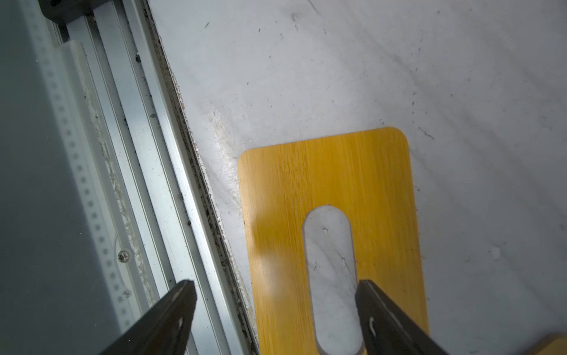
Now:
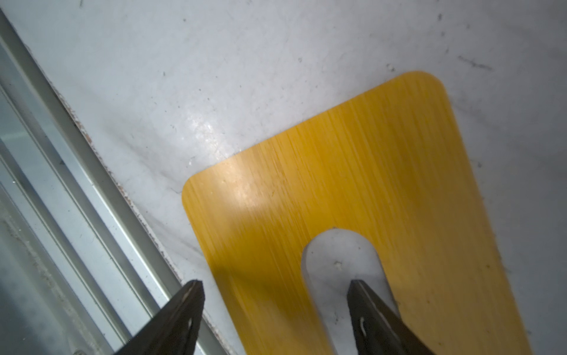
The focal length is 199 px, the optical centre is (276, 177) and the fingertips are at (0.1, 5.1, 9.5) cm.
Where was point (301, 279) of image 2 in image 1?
[300, 234]
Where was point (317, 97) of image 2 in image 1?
[337, 125]
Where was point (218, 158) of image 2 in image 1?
[267, 143]
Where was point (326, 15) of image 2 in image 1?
[353, 81]
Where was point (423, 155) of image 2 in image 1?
[389, 175]
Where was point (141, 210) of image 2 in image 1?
[204, 163]
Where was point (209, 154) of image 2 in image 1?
[262, 139]
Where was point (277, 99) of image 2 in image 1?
[313, 120]
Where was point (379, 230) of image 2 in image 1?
[355, 213]
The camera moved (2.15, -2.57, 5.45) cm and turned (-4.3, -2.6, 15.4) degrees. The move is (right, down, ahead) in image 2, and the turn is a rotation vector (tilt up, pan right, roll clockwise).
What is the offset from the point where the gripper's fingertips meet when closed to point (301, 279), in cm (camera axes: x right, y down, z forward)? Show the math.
Same point in image 1: (300, 234)
Lens distortion: small
Without the rotation = (300, 234) rotated by (4.3, 2.6, -15.4) degrees = (321, 209)
Parallax in y = 209 − 279 = -70 px
Pixels from centre = 209 − 177 = 32 px
Depth = (focal length × move down − pixels from centre × move ahead) ÷ parallax = (199 × (-2.57) − 32 × 5.45) ÷ (-70) = (-511.43 − 174.4) ÷ (-70) = -685.83 ÷ (-70) = 9.8 cm
Right of the camera ≈ 1.3 cm
Down from the camera ≈ 4.7 cm
From the fingertips = (right, down, depth) − fingertips = (1.3, 4.7, 9.8) − (0.1, 5.1, 9.5) = (1.2, -0.4, 0.3) cm
Is that point where the fingertips would close? yes
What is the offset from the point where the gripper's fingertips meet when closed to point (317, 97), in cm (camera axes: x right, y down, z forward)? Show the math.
Same point in image 1: (337, 125)
Lens distortion: small, but non-square pixels can throw off triangulation
Depth by eye ≈ 8.9 cm
Right of the camera ≈ 1.8 cm
Down from the camera ≈ -3.4 cm
From the fingertips = (right, down, depth) − fingertips = (1.8, -3.4, 8.9) − (0.1, 5.1, 9.5) = (1.7, -8.5, -0.6) cm
Is that point where the fingertips would close? no
